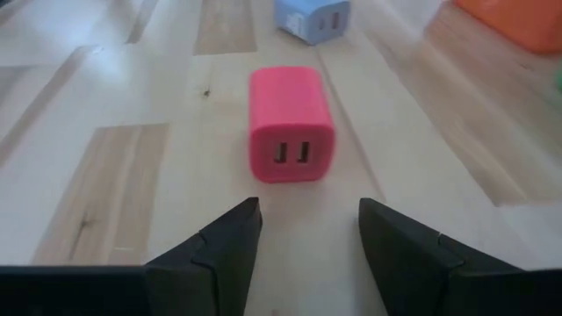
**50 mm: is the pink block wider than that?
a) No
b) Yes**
a) No

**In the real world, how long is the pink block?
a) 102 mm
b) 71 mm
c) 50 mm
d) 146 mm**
c) 50 mm

